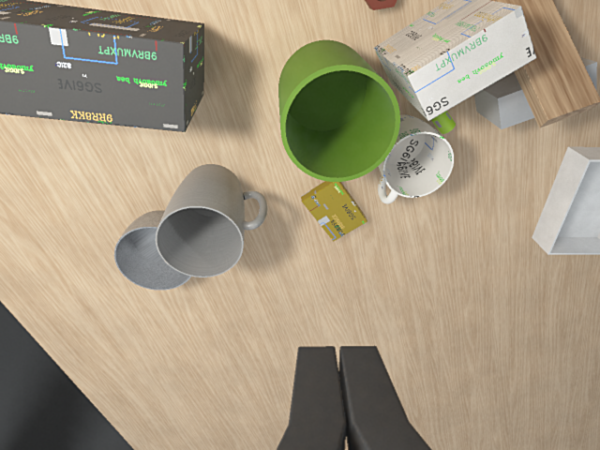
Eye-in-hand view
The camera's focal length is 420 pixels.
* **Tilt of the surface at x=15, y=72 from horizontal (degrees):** 0
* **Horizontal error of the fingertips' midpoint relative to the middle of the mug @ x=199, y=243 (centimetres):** 20.7
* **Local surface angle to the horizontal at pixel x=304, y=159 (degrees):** 89
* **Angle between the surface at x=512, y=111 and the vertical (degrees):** 90
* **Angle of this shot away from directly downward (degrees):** 32
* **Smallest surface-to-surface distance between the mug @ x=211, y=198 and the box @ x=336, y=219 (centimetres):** 5.9
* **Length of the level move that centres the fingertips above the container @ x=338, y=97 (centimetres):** 6.8
